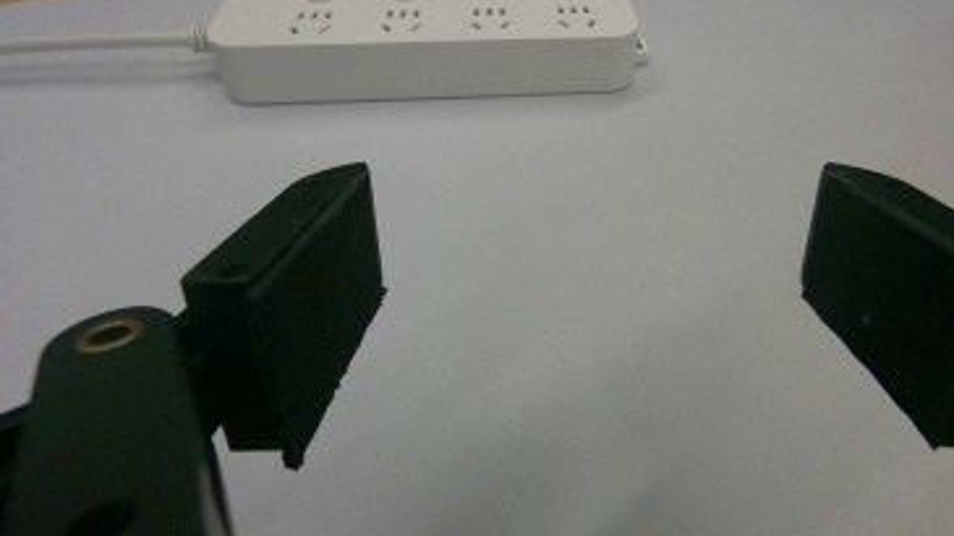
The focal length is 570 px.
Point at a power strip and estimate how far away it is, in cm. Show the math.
Position in the image: (424, 35)
Edges: (207, 44), (638, 35)
Apparent size = √((638 - 207)² + (44 - 35)²) = 431 px
Physical size ≈ 19.8 cm
Distance from the camera = focal length × physical size / apparent size = 570 × 19.8 / 431 = 26.2 cm
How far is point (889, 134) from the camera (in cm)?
27.6
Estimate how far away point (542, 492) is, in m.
0.154
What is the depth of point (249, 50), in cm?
25.3
